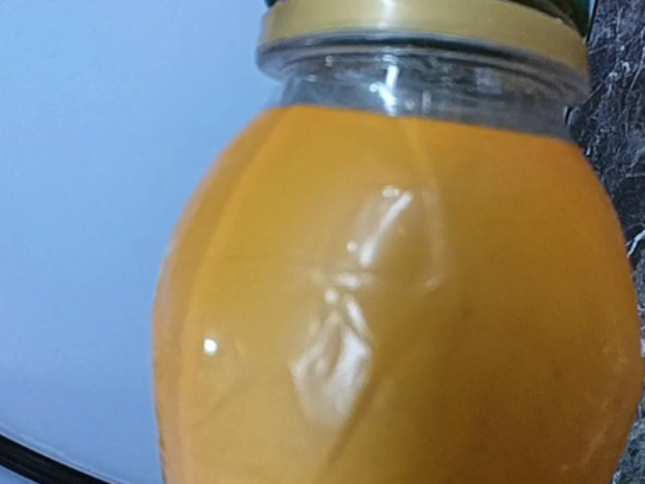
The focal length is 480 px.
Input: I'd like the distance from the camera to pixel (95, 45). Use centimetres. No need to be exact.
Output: 52
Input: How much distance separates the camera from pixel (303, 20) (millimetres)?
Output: 59
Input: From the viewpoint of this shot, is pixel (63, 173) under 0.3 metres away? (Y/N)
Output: N
